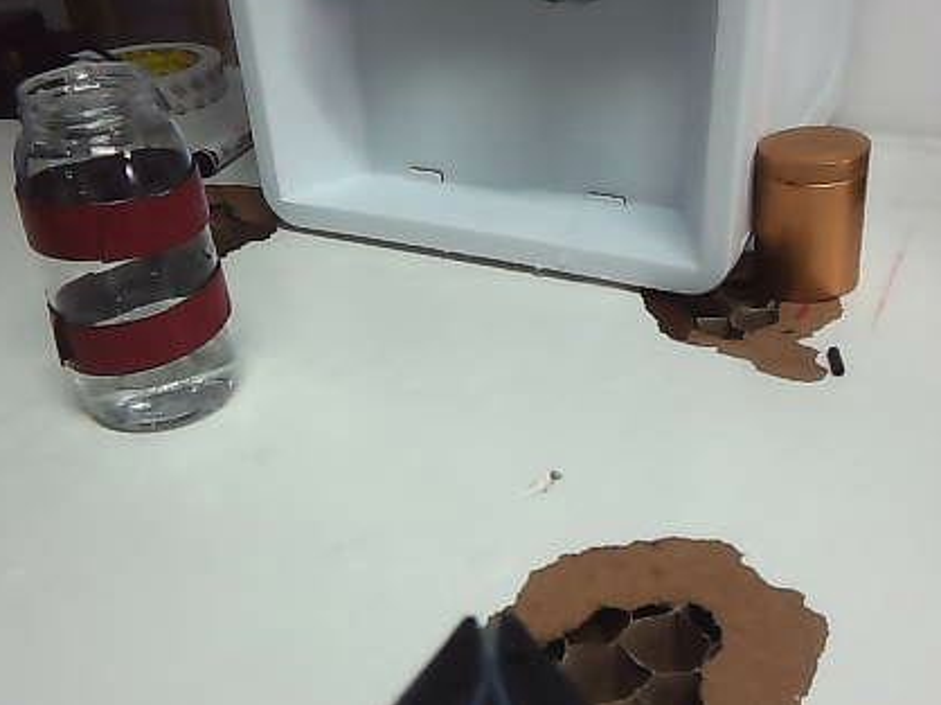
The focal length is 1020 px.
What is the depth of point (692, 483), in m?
0.357
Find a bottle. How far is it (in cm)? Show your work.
Pixel: (109, 185)
Endpoints: (75, 64), (172, 427)
Size in the image = sqrt((172 - 75)^2 + (427 - 64)^2) = 376 px
Actual size ≈ 13.6 cm
Depth = focal length * actual size / size in the image = 1020 * 13.6 / 376 = 36.9 cm
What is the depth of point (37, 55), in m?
0.788
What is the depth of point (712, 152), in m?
0.427
